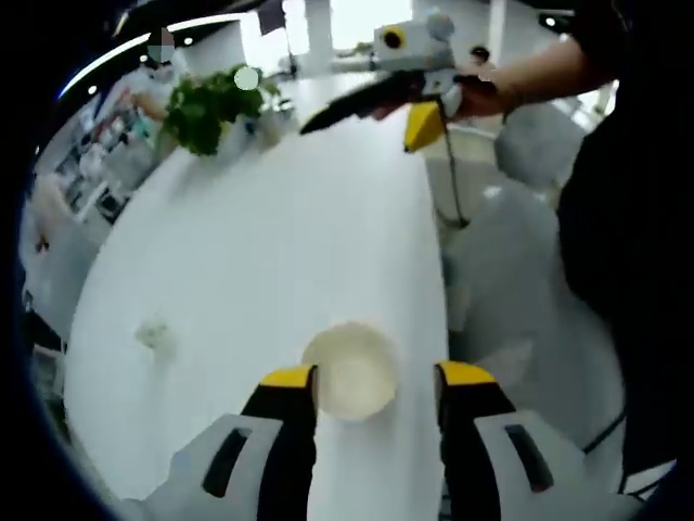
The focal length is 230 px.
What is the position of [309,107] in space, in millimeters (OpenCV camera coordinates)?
(-251, -649, 760)

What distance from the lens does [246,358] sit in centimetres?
25.2

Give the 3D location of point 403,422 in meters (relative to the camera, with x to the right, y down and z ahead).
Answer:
(0.037, 0.173, 0.212)

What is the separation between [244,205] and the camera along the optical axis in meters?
0.418

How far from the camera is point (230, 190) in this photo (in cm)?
45.7

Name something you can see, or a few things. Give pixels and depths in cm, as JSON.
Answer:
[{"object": "long white worktop", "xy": [271, 249], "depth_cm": 34.9}]

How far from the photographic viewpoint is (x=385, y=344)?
0.166 metres

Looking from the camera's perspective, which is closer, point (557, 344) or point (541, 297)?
point (557, 344)

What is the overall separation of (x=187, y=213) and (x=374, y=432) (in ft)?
1.972

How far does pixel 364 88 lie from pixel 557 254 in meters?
0.277

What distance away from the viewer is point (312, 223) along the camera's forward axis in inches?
14.86

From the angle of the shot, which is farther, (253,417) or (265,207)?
(265,207)

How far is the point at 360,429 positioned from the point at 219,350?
8.45 inches

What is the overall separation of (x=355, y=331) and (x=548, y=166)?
3.925ft

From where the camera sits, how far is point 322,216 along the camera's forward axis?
38.5cm

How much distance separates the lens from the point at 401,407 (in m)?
0.222

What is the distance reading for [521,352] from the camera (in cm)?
20.1
